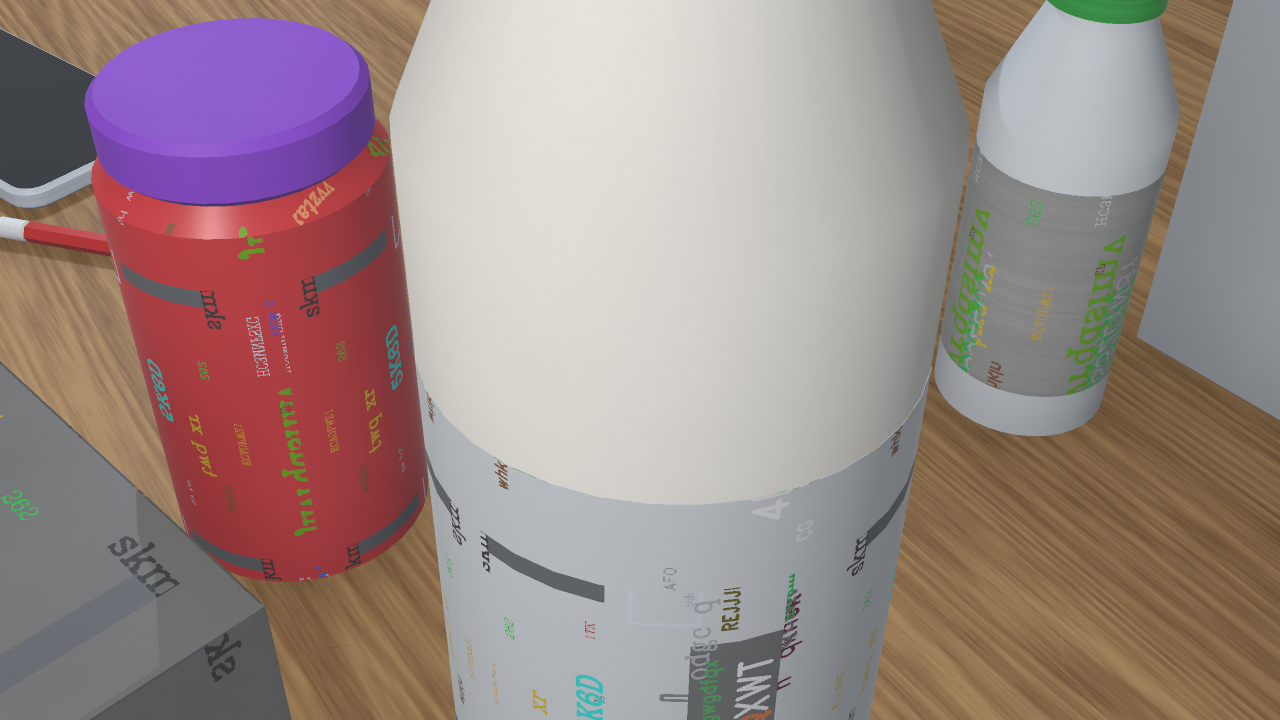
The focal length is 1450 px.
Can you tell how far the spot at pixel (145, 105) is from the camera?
It's 11.9 in away.
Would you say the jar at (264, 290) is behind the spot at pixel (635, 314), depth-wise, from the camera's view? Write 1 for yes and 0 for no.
1
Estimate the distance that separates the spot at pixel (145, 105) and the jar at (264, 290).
The distance is about 1.8 in.
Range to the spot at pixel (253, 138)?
Around 11.5 in.
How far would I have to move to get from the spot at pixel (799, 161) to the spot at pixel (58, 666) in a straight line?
Roughly 7.0 in.
